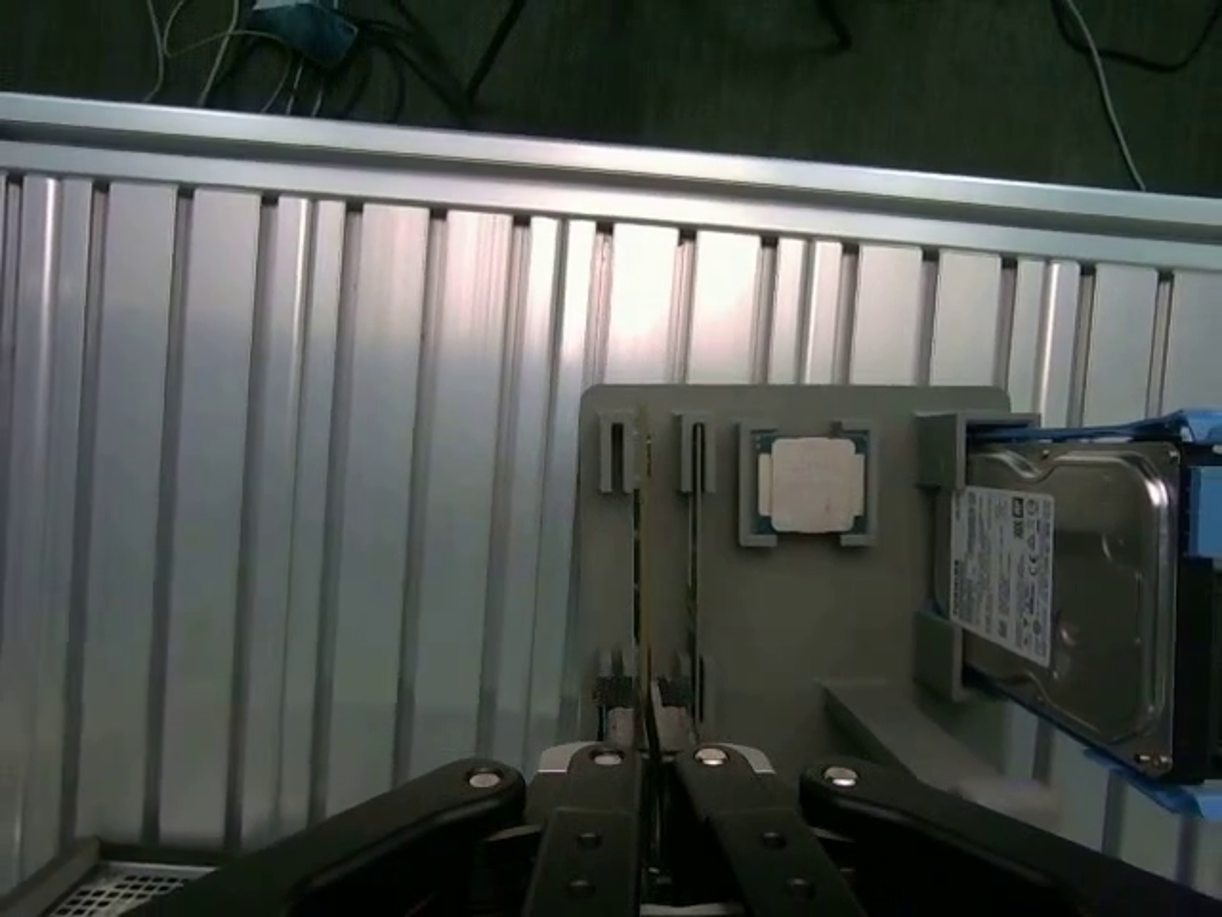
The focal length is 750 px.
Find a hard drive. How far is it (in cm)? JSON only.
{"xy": [1121, 669], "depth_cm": 22.8}
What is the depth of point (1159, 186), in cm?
120.6
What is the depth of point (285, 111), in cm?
116.2
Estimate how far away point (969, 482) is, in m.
0.32
